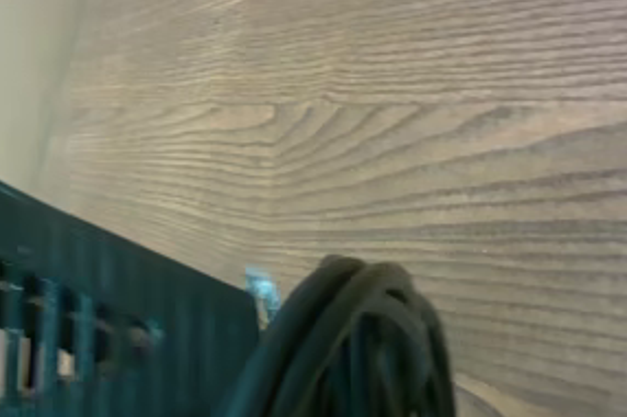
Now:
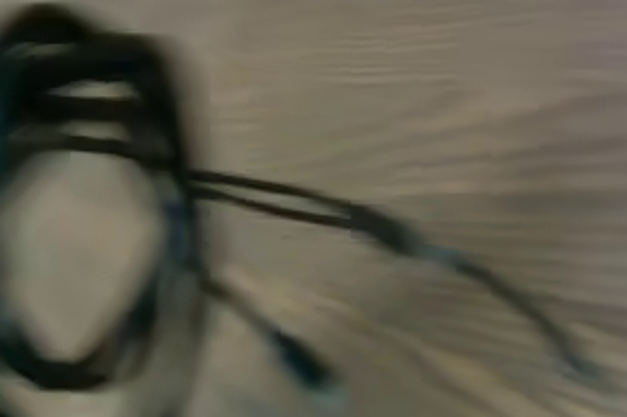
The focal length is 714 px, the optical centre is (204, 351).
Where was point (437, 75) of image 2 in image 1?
[484, 90]
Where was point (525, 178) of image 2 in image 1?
[599, 203]
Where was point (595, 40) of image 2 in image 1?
out of view
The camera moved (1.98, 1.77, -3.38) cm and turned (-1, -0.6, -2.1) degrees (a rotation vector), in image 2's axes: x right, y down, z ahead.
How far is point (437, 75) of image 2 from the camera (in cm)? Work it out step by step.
Same point in image 1: (484, 90)
Lens distortion: small
With the camera's turn undone = (484, 90) rotated by (1, 0.6, 2.1) degrees = (504, 85)
Parallax in x = 504 - 437 = 67 px
Pixels from centre = 504 - 204 = 300 px
Depth = (focal length · move right - pixels from centre · move ahead) / parallax = (714 · 1.98 - 300 · (-3.38)) / 67 = (1413.72 - (-1014)) / 67 = 2427.72 / 67 = 36.2 cm
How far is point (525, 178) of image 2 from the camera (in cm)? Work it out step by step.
Same point in image 1: (599, 203)
Lens distortion: small
With the camera's turn undone = (599, 203) rotated by (1, 0.6, 2.1) degrees = (616, 204)
Parallax in x = 616 - 525 = 91 px
Pixels from centre = 616 - 204 = 412 px
Depth = (focal length · move right - pixels from centre · move ahead) / parallax = (714 · 1.98 - 412 · (-3.38)) / 91 = (1413.72 - (-1392.56)) / 91 = 2806.28 / 91 = 30.8 cm
